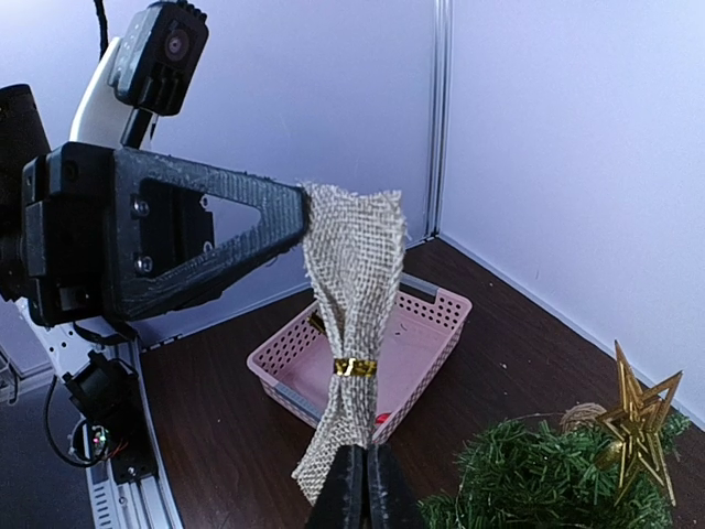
Q1. Can you measure the gold star at pixel (641, 425) to the surface at (574, 149)? (in mm) Answer in a sentence.
A1. The real-world distance between the gold star at pixel (641, 425) and the surface at (574, 149) is approximately 545 mm.

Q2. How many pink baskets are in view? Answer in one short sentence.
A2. There is one pink basket in view.

Q3. how far away is the surface at (678, 235) from the surface at (617, 209)
(in mm) Answer in a sentence.
A3. Measured point to point, the surface at (617, 209) and the surface at (678, 235) are 114 mm apart.

Q4. Pick the nearer of the surface at (678, 235) and the surface at (617, 209). Answer in a sentence.
A4. Comparing how far the surface at (678, 235) and the surface at (617, 209) are from the camera, the nearer is the surface at (678, 235).

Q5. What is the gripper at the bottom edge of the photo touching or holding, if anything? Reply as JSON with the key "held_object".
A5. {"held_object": "burlap fabric tied with a gold band"}

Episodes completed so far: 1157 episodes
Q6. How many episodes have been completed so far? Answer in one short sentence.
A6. So far, 1157 episodes have been completed.

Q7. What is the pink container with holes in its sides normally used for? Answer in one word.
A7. Storage

Q8. I'm trying to tell which is farther from the camera, the surface at (278, 104) or the gold star at pixel (641, 425). Answer in a sentence.
A8. Of the pair the surface at (278, 104) and the gold star at pixel (641, 425), the one farther out is the surface at (278, 104).

